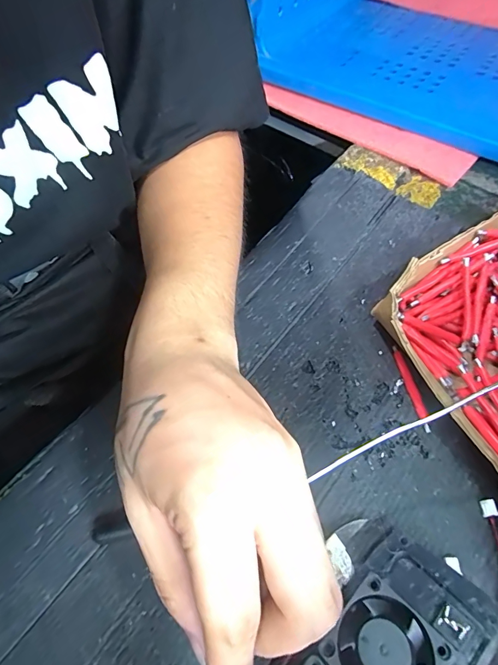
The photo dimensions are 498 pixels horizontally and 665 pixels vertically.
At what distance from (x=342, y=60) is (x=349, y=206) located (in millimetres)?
207

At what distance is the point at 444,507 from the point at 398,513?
0.087 ft

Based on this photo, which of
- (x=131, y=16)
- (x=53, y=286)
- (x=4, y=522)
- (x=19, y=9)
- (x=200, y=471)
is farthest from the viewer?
(x=53, y=286)

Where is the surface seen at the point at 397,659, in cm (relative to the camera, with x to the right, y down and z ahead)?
(6.1, 13.3, 16.1)

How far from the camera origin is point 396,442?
9.38 inches

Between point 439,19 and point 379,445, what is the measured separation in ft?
1.68

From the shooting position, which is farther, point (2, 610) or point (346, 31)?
point (346, 31)

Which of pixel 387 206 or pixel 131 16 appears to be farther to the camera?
pixel 387 206

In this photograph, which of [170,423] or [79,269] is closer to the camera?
[170,423]

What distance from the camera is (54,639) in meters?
0.20

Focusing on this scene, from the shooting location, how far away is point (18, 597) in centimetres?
20.8

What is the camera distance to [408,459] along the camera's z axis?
9.17 inches

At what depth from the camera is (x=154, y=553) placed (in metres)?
0.15

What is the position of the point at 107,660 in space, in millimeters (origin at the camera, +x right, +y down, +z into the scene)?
(-70, 161, 195)

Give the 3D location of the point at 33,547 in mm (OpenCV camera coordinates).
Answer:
(-120, 119, 219)

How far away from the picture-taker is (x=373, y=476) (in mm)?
229

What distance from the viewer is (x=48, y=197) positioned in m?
0.24

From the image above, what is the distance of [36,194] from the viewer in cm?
22.8

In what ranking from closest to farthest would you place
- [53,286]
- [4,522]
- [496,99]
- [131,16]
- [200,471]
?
[200,471] < [131,16] < [4,522] < [53,286] < [496,99]

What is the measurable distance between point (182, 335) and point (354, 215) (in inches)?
8.11

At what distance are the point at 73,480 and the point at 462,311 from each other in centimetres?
26.3

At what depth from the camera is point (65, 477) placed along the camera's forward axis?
0.775 ft

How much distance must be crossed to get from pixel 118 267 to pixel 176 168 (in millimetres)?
103
